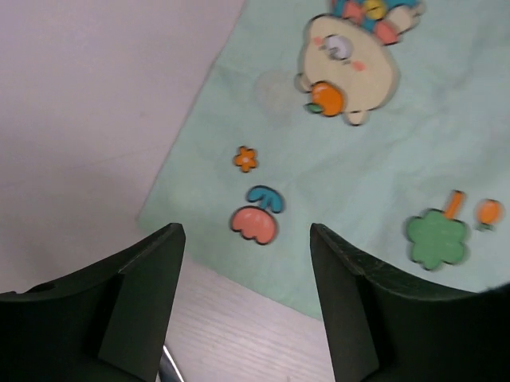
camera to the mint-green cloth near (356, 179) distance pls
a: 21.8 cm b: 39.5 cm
a
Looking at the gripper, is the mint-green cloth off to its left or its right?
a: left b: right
b
